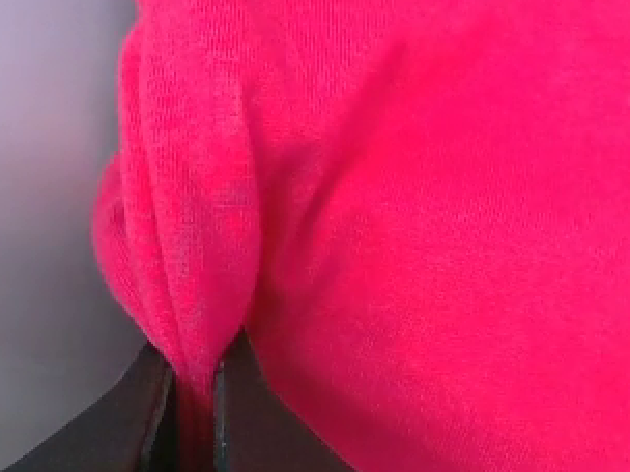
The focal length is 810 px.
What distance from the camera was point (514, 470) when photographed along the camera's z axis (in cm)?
15.5

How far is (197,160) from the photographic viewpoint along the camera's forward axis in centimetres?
12.6

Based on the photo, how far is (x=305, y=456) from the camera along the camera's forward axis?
8.4 centimetres

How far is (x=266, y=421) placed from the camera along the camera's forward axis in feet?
0.312

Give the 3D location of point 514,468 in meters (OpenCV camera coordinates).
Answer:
(0.037, 0.044, 0.155)

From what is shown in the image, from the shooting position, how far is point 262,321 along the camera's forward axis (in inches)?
5.88

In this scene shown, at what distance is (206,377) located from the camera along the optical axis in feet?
0.389

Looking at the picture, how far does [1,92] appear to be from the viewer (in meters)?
0.152

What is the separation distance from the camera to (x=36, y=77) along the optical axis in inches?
6.20

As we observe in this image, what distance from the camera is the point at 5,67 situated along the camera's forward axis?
0.152 metres
